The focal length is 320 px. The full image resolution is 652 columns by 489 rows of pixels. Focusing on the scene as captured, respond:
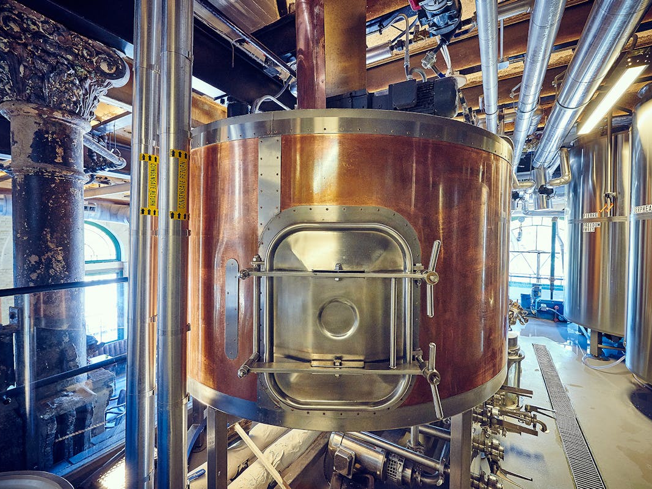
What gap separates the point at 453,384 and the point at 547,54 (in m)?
2.40

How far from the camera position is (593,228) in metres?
5.29

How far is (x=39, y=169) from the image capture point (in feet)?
8.12

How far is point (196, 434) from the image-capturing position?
2839mm

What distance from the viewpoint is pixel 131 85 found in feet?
12.4

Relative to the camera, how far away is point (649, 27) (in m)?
2.93

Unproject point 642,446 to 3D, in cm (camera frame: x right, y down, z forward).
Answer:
(333, 213, 327)

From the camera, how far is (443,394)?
5.65ft

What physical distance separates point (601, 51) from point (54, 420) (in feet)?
15.5

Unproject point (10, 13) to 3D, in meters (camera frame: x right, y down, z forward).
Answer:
(-2.02, -1.48, 2.15)

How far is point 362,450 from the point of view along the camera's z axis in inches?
109

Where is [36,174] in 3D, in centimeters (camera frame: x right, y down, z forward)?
(-214, -52, 247)

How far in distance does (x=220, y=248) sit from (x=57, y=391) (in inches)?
80.3

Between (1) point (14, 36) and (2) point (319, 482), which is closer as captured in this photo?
(1) point (14, 36)

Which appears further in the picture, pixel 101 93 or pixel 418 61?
pixel 418 61

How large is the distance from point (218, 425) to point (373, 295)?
1307mm

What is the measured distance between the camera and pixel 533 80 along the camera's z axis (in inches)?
104

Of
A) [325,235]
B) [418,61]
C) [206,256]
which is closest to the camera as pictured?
[325,235]

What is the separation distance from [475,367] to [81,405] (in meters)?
3.07

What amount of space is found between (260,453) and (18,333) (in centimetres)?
195

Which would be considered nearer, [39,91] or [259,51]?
[39,91]

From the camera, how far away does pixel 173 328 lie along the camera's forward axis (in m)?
1.80

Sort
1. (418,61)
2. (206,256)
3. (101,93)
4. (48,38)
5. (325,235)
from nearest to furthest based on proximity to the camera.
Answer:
(325,235) < (206,256) < (48,38) < (101,93) < (418,61)
